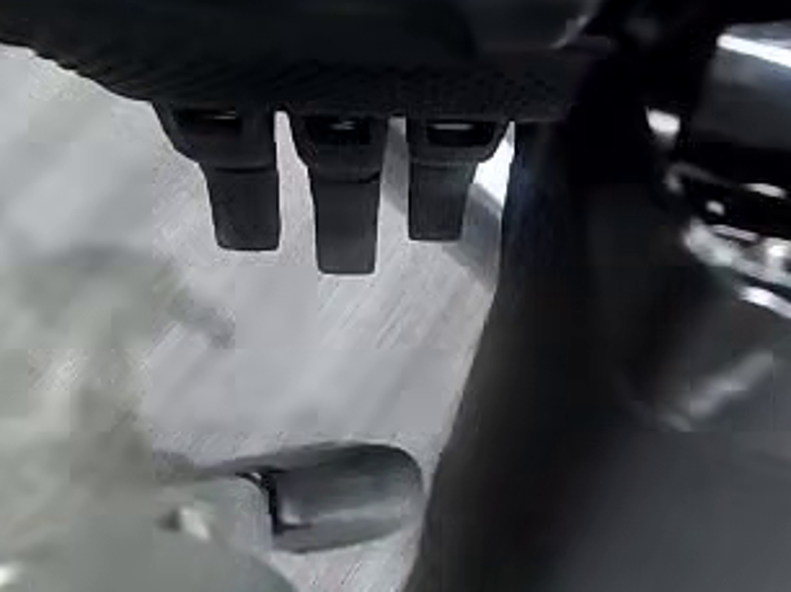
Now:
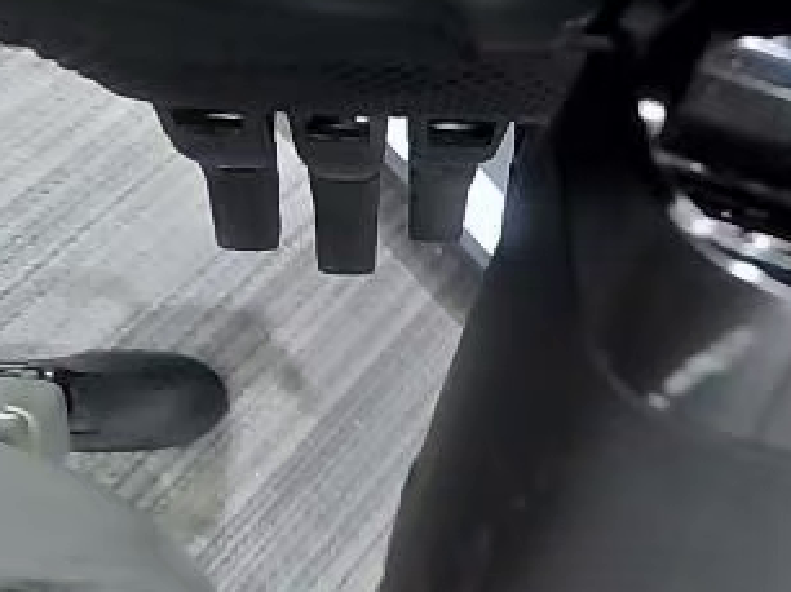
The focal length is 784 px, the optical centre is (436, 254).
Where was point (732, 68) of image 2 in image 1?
on the gripper
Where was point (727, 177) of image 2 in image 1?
on the gripper
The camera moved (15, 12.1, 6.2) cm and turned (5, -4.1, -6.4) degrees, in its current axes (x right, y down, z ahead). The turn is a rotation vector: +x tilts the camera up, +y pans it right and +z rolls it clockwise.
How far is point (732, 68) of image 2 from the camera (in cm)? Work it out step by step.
Same point in image 1: it moves with the camera, so can't triangulate
Estimated depth ≈ 6.2 cm
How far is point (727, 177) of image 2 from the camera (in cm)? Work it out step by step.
Same point in image 1: it moves with the camera, so can't triangulate
Estimated depth ≈ 6.7 cm
